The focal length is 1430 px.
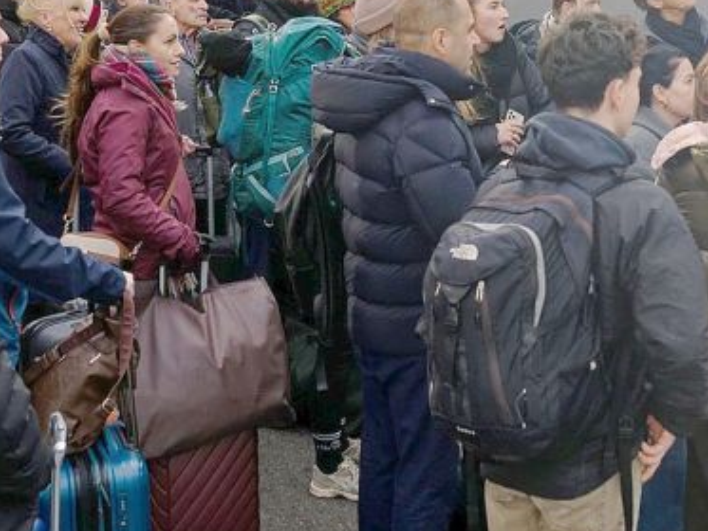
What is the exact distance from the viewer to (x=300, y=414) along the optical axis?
19.7 ft

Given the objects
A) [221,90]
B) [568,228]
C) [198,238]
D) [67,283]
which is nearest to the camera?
[568,228]

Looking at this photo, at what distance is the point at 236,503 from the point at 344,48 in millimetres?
2158

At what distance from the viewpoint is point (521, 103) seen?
20.1ft

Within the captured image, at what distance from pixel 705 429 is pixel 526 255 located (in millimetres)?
1309

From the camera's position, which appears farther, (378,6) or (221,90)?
(221,90)

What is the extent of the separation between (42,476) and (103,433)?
119 centimetres

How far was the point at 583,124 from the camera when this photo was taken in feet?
9.83

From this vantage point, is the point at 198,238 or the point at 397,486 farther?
the point at 198,238

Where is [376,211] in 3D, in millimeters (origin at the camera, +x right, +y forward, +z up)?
(63, 3888, 147)

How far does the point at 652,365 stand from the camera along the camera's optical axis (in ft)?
9.76

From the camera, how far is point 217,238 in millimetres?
6065

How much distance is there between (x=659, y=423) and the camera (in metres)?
3.16

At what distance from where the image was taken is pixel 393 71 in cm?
377

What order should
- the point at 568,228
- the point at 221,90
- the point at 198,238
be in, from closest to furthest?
1. the point at 568,228
2. the point at 198,238
3. the point at 221,90

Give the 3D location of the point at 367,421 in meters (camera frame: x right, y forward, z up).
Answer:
(0.04, 4.15, -0.45)

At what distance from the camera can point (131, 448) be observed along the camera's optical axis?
4020mm

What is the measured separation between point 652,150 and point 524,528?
1.56m

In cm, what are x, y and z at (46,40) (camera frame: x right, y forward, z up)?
(-117, 556, 86)

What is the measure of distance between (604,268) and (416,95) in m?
1.00

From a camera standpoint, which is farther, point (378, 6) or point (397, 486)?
point (378, 6)

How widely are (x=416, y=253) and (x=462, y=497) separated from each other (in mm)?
949

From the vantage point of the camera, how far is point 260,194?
581cm
